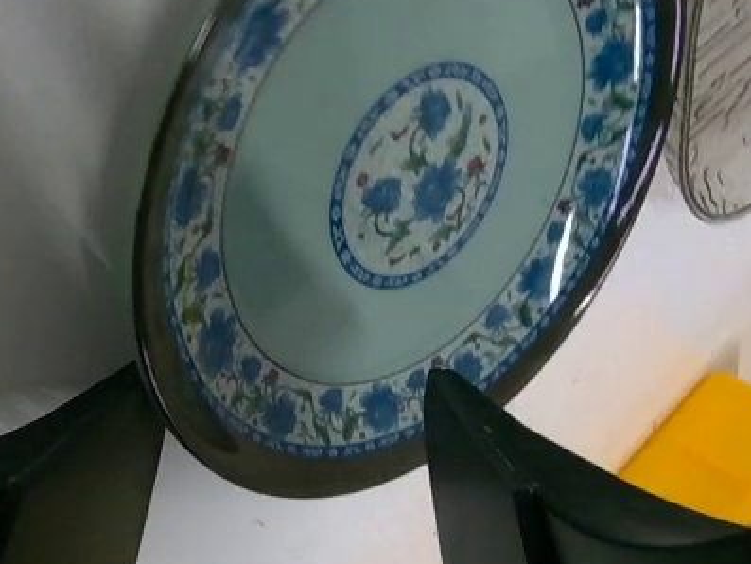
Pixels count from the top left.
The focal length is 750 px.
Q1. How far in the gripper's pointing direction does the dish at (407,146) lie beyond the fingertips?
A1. 46 millimeters

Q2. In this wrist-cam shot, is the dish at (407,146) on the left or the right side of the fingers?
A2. Right

